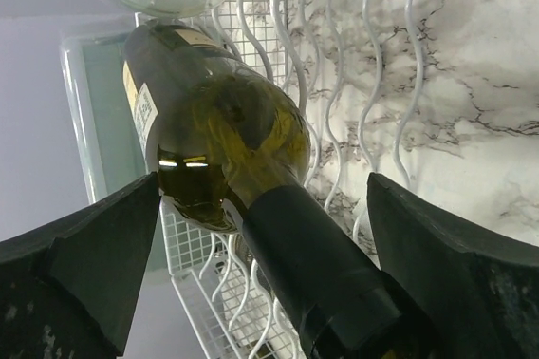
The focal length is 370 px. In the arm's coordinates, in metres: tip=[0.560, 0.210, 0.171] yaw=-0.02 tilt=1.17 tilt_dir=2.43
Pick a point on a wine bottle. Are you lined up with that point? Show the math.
Wine bottle: at (223, 135)
Spot straight below the gripper: (265, 182)
Gap right in the image ≈ 0.004 m
Gap up in the image ≈ 0.022 m
Image right, in the arm's axes = (cos(yaw), sin(yaw)) = (cos(-0.02), sin(-0.02)) = (1.000, -0.020)
Image up, in the arm's axes = (-sin(yaw), cos(yaw)) = (0.020, 1.000)
Move = gap right × image right + gap up × image up = 0.004 × (1.000, -0.020) + 0.022 × (0.020, 1.000) = (0.004, 0.022) m
Goal = tip + move = (0.560, 0.210) + (0.004, 0.022) = (0.564, 0.232) m
Distance to move = √(0.004² + 0.022²) = 0.022 m
Lined up (within 0.02 m)? 0.022 ≥ 0.02, so no
